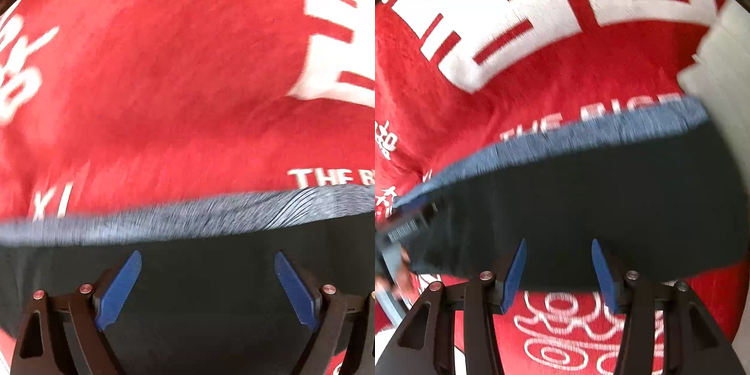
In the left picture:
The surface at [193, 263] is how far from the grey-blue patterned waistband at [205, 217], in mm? 38 mm.
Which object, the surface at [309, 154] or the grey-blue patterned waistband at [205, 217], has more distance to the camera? The surface at [309, 154].
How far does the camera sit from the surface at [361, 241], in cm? 12 cm.
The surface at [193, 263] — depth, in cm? 13 cm.
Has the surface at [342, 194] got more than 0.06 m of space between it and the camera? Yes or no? Yes.
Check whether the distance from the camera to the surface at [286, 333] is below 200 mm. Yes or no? Yes.
